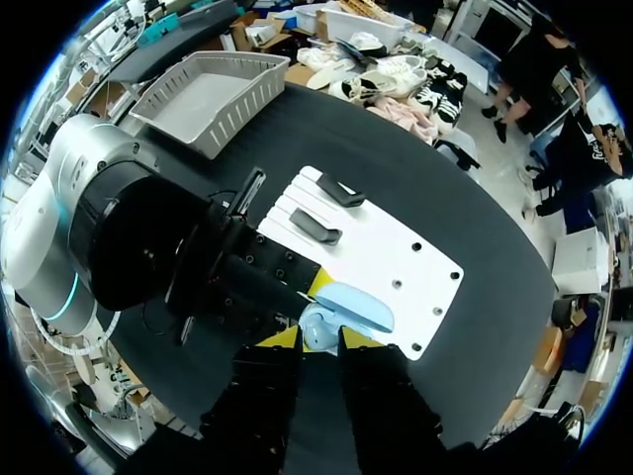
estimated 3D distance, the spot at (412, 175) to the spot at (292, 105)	25.9 cm
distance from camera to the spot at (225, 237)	11.4 cm
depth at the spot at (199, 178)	30.2 cm
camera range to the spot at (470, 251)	28.6 cm
